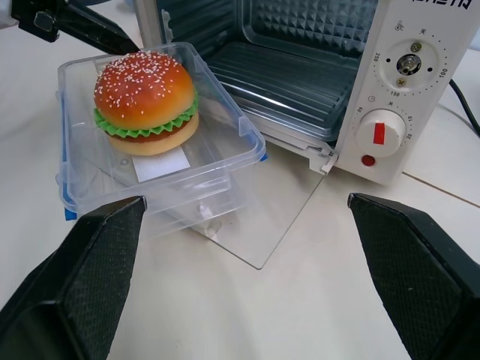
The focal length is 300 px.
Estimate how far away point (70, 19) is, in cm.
26.3
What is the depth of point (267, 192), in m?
0.31
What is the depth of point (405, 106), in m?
0.23
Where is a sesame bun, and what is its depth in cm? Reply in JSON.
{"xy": [144, 89], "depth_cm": 23.7}
